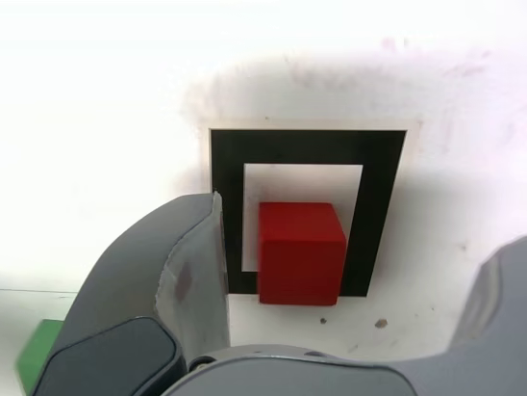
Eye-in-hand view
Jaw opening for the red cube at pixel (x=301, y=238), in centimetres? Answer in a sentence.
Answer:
The red cube at pixel (x=301, y=238) measures 4.1 centimetres across.
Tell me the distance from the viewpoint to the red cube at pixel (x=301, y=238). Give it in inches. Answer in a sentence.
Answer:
Looking through the camera, the red cube at pixel (x=301, y=238) is about 7.0 inches away.
